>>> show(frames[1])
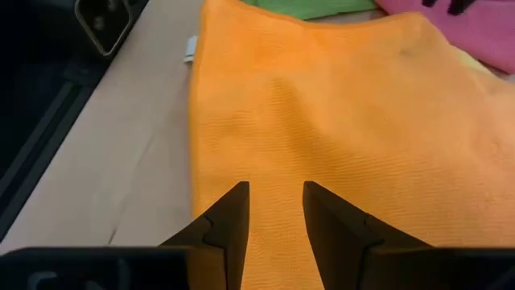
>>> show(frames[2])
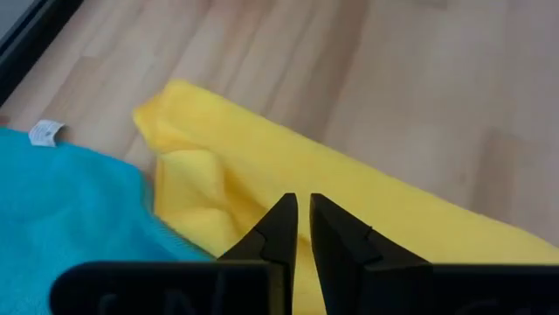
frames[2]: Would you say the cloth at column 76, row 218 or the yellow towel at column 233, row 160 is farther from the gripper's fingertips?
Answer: cloth
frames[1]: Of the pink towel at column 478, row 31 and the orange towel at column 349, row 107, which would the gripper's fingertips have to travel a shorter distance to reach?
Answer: orange towel
